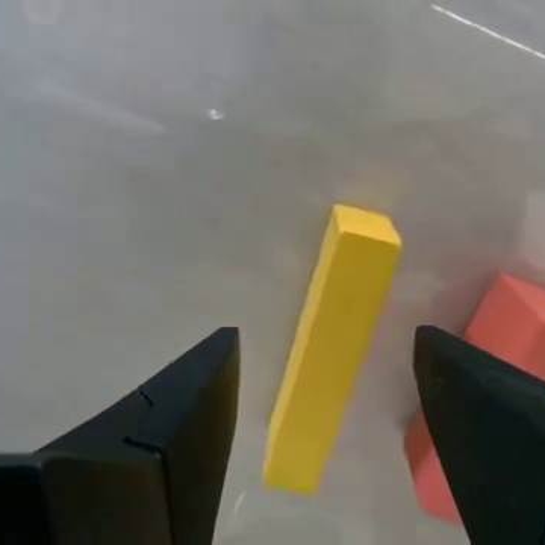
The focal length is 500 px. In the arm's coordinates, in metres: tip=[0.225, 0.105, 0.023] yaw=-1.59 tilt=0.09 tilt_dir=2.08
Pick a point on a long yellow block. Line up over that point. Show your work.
Long yellow block: at (332, 345)
Spot straight below the gripper: (339, 341)
Offset right in the picture ≈ -0.002 m
Offset up in the picture ≈ -0.001 m
Picture right, in the arm's axes = (cos(yaw), sin(yaw)) = (cos(-1.59), sin(-1.59)) = (-0.019, -1.000)
Picture up, in the arm's axes = (-sin(yaw), cos(yaw)) = (1.000, -0.019)
Move = offset right * picture right + offset up * picture up = -0.002 * (-0.019, -1.000) + (-0.001) * (1.000, -0.019) = (-0.001, 0.002) m
Goal = tip + move = (0.225, 0.105) + (-0.001, 0.002) = (0.224, 0.107) m
Length of the move = sqrt((-0.001)^2 + 0.002^2) = 0.002 m
Already lined up (within 0.02 m)? 0.002 < 0.02, so yes
